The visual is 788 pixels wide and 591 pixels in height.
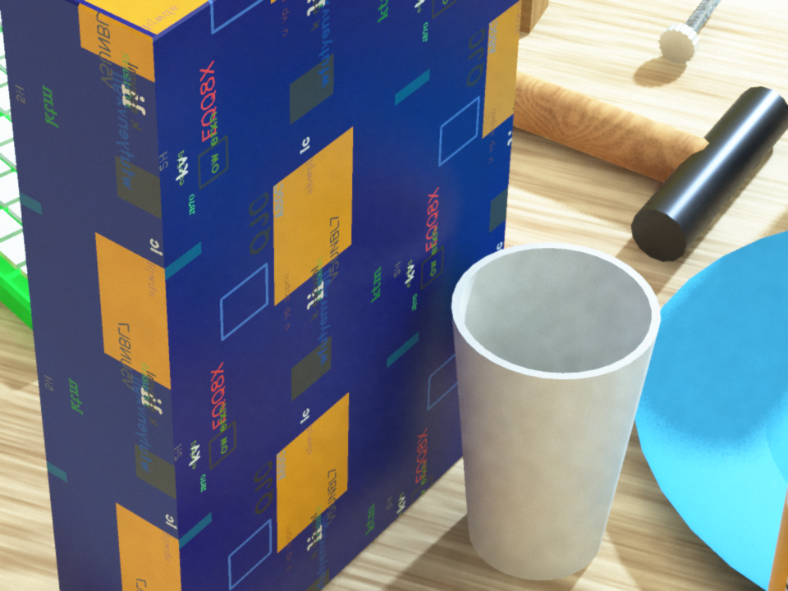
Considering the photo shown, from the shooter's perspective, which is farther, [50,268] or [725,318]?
[725,318]

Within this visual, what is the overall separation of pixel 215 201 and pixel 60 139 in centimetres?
4.9

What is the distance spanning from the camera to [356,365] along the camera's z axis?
2.662ft

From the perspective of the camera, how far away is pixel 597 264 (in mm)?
842

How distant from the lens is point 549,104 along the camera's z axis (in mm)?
1064

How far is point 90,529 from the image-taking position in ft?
2.59

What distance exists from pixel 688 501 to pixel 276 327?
0.21 metres

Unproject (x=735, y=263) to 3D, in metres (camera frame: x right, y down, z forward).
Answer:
(0.146, -0.014, 0.993)

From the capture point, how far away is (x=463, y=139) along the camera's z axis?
80.6 cm

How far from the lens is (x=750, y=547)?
86.8 cm

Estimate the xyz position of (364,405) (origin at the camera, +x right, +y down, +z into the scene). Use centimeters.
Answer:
(-1.0, 3.9, 83.0)

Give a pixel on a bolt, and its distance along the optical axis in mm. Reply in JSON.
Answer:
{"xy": [684, 35], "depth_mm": 1119}

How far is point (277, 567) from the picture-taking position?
0.83m

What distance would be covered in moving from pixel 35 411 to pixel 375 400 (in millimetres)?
170

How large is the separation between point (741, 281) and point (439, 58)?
265 millimetres

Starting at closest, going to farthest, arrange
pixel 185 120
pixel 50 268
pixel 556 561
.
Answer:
pixel 185 120
pixel 50 268
pixel 556 561

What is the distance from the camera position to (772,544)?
87.1 cm

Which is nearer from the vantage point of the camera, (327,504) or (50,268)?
(50,268)
